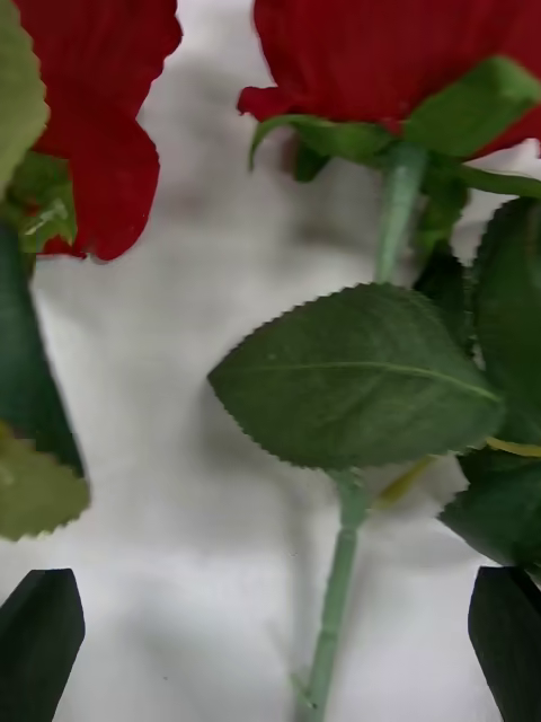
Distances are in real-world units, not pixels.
Prompt: What's the length of the vector from point (105, 631) to point (373, 533)? A rough figure will do. Spell it out.
Response: eight centimetres

Prompt: What's the depth of point (105, 631) in this frame? A rough figure will do. Spell it out.
Response: twelve centimetres

Prompt: What's the range from the camera to point (428, 275)? A rough figure will do. Spell it out.
Response: twelve centimetres

Prompt: Now find how far point (88, 546) is from point (143, 229). A rough figure will do. Spell it out.
Response: nine centimetres

Prompt: In this photo, does point (373, 533) lie less than 8 centimetres from the point the shot was taken from? Write 1 for yes and 0 for no.
Response: 0

